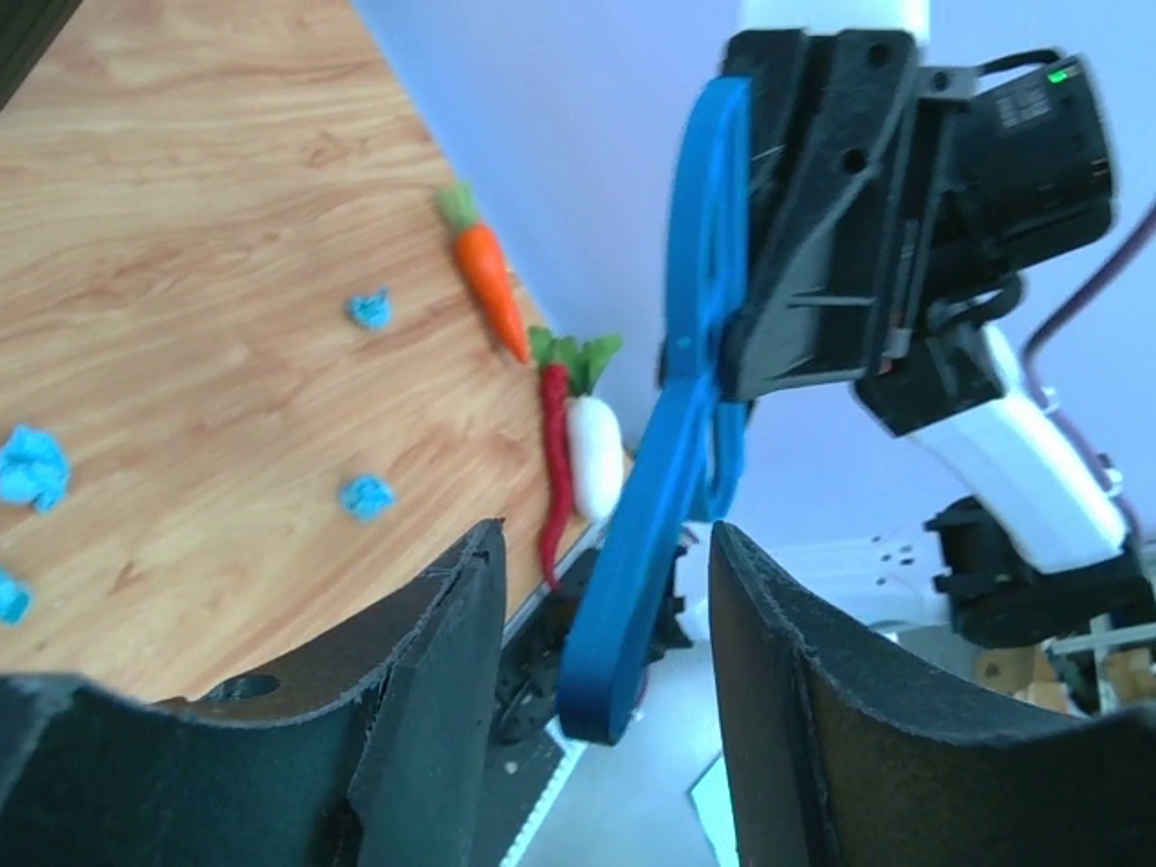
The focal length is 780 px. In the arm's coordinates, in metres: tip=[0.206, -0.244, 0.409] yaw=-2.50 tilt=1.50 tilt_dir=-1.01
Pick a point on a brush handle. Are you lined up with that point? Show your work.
Brush handle: at (656, 522)
Spot straight below the gripper: (604, 532)
Offset right in the picture: about -0.005 m, after correcting for the viewing angle (in raw pixels, the point is right of the landing spot)
Offset up in the picture: about -0.006 m
Picture right, in the arm's axes = (cos(yaw), sin(yaw)) = (cos(-2.50), sin(-2.50)) = (-0.801, -0.598)
Picture up, in the arm's axes = (-sin(yaw), cos(yaw)) = (0.598, -0.801)
Move = offset right * picture right + offset up * picture up = -0.005 * (-0.801, -0.598) + (-0.006) * (0.598, -0.801) = (0.000, 0.008) m
Target = tip + move = (0.206, -0.244) + (0.000, 0.008) = (0.206, -0.236) m
Length of the move = sqrt(0.000^2 + 0.008^2) = 0.008 m
Lined up (within 0.02 m)? 0.008 < 0.02, so yes
